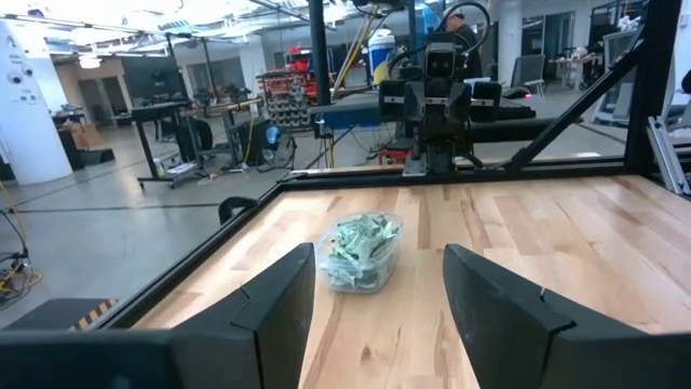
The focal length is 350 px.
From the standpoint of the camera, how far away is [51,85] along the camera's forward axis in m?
3.975

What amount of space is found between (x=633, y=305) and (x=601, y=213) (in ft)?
0.519

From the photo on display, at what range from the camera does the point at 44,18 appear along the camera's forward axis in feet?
12.167

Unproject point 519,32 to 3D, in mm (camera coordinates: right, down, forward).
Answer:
(1698, -1631, 3434)

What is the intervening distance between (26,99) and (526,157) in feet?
15.354

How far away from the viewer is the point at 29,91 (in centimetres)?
349.4

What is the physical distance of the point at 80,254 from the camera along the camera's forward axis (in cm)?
226.4

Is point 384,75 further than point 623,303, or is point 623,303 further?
point 384,75

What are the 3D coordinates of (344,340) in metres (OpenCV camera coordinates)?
(-0.003, 0.118, 0.288)

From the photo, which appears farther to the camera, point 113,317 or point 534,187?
point 534,187

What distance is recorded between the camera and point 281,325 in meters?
0.070

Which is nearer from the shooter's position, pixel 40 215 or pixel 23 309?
pixel 23 309

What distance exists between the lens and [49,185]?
12.558ft

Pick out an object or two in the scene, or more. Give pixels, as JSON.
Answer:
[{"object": "clear plastic tub", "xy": [362, 283]}]

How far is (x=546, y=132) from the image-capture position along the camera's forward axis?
0.537m

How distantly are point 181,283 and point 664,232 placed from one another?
1.702 feet

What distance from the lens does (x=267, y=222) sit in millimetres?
507

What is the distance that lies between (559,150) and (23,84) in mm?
4719
